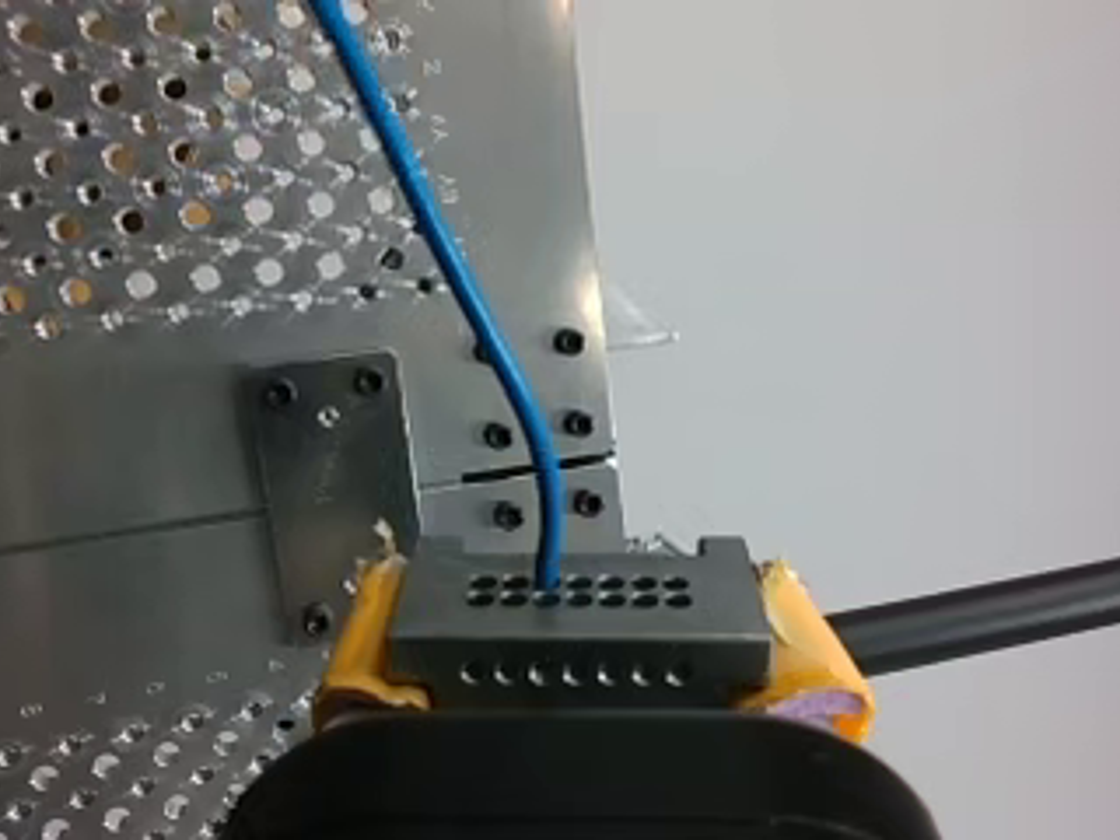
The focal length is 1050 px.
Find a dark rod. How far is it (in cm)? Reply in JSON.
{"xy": [978, 621], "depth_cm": 47.2}
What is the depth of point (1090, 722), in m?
0.488
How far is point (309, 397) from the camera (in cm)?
35.5
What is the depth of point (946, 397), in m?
0.451
